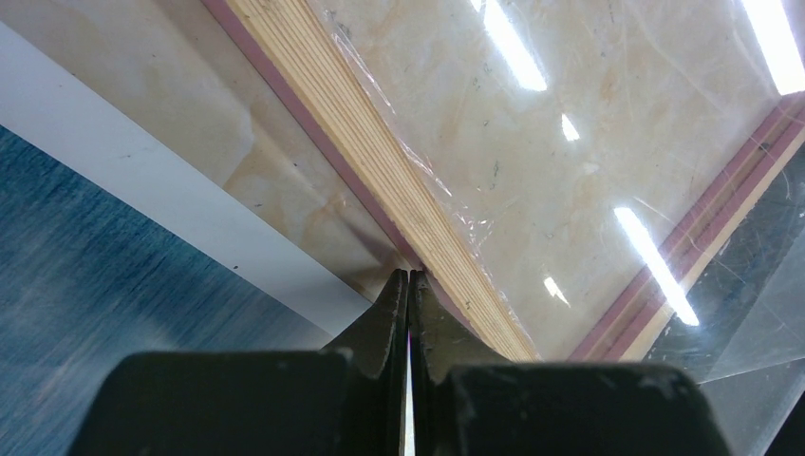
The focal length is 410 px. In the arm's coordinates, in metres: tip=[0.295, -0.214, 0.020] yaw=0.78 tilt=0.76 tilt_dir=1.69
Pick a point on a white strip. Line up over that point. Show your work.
White strip: at (54, 111)
Spot straight below the gripper: (400, 274)
Offset right in the image: about -0.089 m
Offset up in the image: about 0.060 m
Image right, in the arm's axes = (cos(yaw), sin(yaw)) = (cos(0.78), sin(0.78)) = (0.711, 0.703)
Image up, in the arm's axes = (-sin(yaw), cos(yaw)) = (-0.703, 0.711)
Move = offset right * image right + offset up * image up = -0.089 * (0.711, 0.703) + 0.060 * (-0.703, 0.711) = (-0.105, -0.020) m
Goal = tip + move = (0.295, -0.214) + (-0.105, -0.020) = (0.190, -0.234) m
Distance to move = sqrt((-0.105)^2 + (-0.020)^2) = 0.107 m
Already lined up (within 0.02 m)? 0.107 >= 0.02, so no
